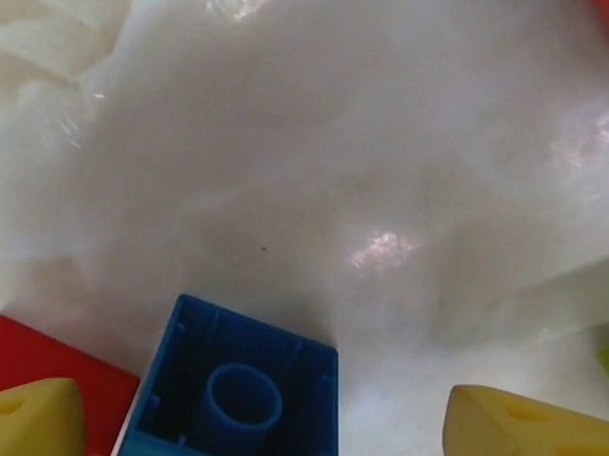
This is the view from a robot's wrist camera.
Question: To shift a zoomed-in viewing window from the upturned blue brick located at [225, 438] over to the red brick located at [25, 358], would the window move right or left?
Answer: Left.

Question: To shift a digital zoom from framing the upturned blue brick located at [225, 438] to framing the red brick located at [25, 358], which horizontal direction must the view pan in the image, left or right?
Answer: Left.

